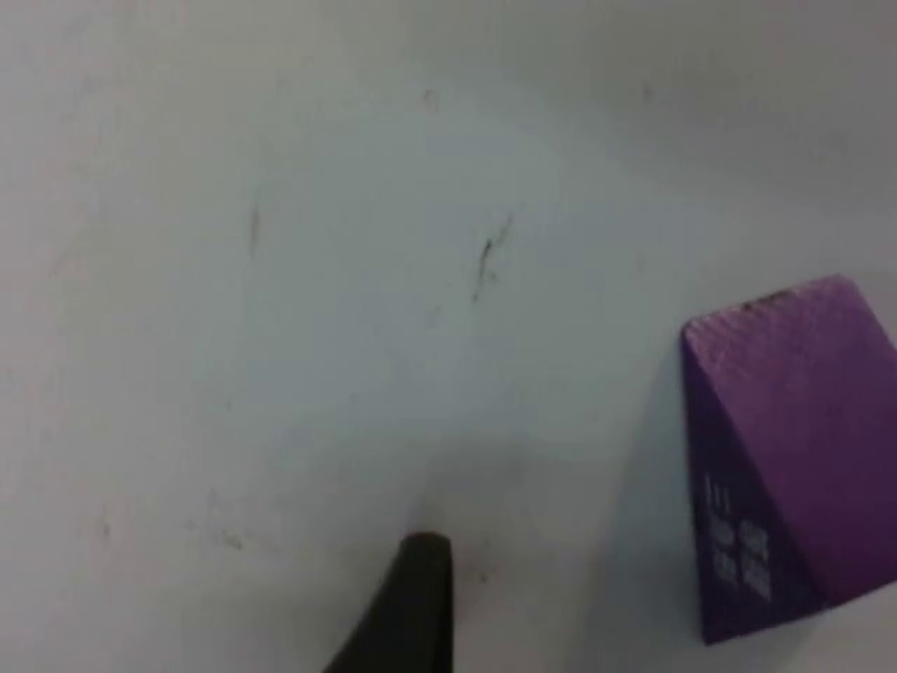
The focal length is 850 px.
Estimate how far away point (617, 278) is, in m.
0.115
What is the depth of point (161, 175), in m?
0.092
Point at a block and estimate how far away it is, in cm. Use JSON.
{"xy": [785, 463], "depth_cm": 12.1}
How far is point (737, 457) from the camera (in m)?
0.123
